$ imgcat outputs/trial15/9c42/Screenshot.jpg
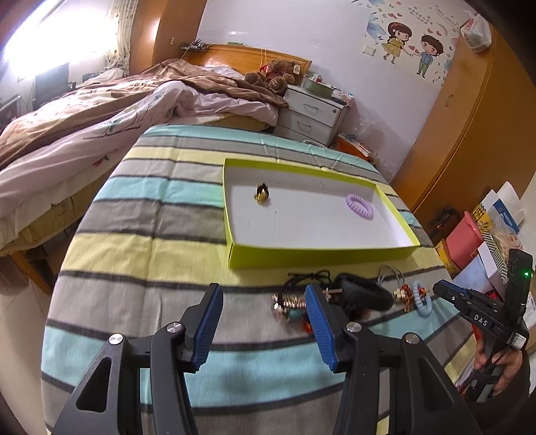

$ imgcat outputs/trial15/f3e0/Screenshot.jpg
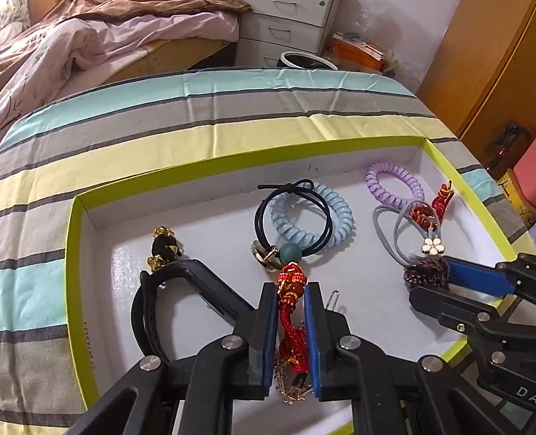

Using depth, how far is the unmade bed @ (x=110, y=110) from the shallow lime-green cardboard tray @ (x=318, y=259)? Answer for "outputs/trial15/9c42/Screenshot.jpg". 35.2 inches
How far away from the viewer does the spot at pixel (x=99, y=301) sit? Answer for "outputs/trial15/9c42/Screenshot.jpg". 4.7 inches
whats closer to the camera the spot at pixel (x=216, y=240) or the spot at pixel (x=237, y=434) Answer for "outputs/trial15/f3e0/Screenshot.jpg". the spot at pixel (x=237, y=434)
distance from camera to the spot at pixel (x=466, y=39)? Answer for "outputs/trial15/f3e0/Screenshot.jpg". 28.8 inches
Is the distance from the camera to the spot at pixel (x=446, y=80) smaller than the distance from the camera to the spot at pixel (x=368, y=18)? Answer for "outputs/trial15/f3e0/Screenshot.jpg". yes
